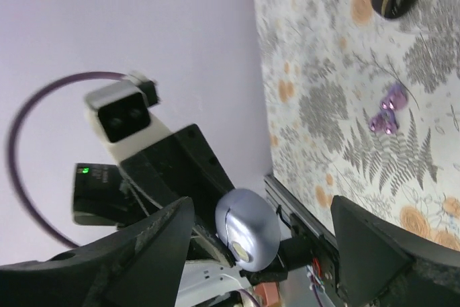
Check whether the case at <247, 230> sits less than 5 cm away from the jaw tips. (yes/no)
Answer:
Yes
